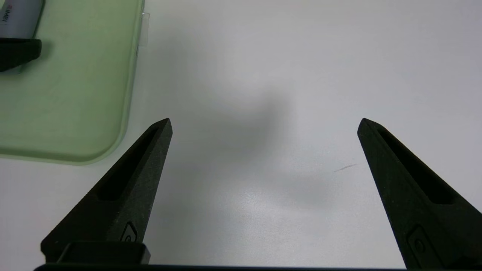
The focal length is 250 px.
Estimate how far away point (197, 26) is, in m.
0.23
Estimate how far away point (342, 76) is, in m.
0.23
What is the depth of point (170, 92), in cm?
21.9
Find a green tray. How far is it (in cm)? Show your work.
Location: (66, 99)
Edges: (22, 72), (132, 85)
Size in the image = √((132 - 22)² + (85 - 72)²) = 111 px
Real size ≈ 9.4 cm
Distance = focal length × real size / size in the image = 250 × 9.4 / 111 = 21.2 cm
